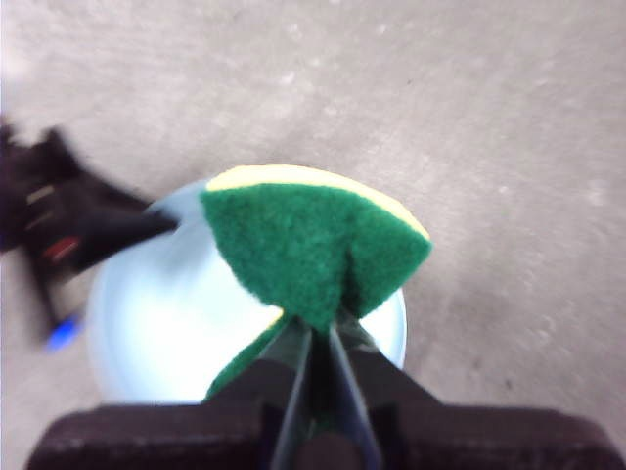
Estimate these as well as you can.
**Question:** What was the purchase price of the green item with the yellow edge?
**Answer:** The price cannot be determined from the photo.

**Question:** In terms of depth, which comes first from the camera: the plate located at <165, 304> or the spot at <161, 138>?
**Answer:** The plate located at <165, 304>, by the look of it.

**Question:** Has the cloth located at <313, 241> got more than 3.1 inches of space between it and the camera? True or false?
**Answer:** true

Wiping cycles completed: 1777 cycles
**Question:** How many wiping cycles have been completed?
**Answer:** 1777 cycles

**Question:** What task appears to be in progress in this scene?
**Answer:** Wiping a plate

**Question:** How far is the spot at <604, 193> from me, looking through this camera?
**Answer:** Looks like 14.9 inches.

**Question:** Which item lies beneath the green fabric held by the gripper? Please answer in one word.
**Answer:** Plate

